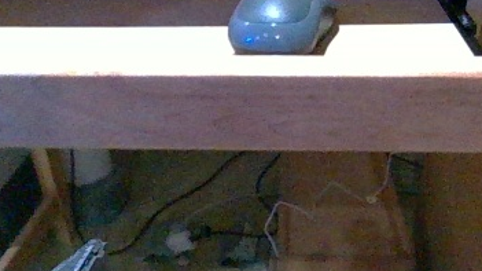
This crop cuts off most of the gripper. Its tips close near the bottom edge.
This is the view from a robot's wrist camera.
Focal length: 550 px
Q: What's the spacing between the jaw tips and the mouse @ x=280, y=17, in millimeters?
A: 226 mm.
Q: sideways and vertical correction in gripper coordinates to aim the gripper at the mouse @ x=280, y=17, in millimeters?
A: Left: 10 mm; down: 24 mm.
